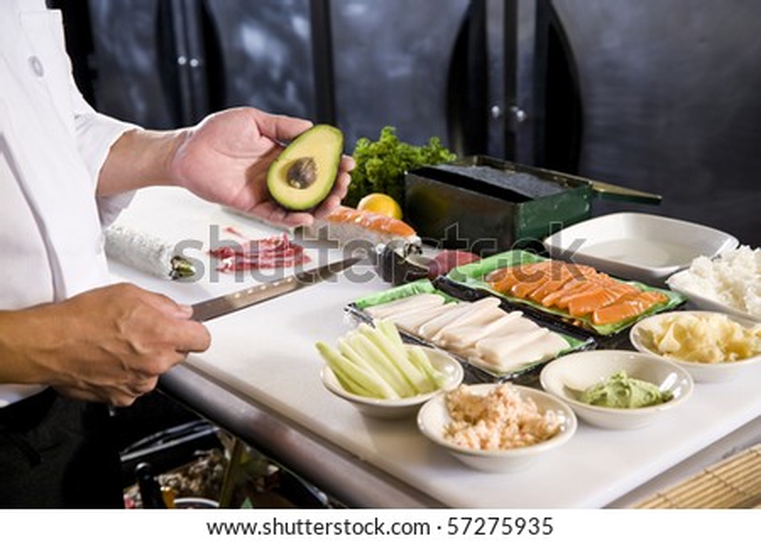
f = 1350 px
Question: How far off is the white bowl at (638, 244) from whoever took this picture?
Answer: 5.1 feet.

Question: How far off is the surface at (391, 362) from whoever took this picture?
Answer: 3.9 feet.

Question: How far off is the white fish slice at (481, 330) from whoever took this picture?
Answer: 4.2 feet.

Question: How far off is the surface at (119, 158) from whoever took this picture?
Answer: 4.4 feet.

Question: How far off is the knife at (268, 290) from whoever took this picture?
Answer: 4.8 feet.

